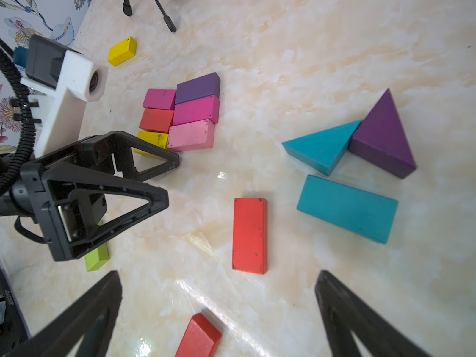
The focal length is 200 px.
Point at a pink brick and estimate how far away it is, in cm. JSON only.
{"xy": [192, 134], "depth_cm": 24.1}
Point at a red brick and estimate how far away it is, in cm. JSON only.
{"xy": [156, 119], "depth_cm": 27.9}
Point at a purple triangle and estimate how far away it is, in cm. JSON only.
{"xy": [381, 139], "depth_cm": 13.9}
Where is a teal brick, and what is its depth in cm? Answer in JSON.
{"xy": [347, 208], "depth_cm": 15.0}
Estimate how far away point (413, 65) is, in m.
0.164
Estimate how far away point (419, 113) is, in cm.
15.5
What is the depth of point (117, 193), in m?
0.140
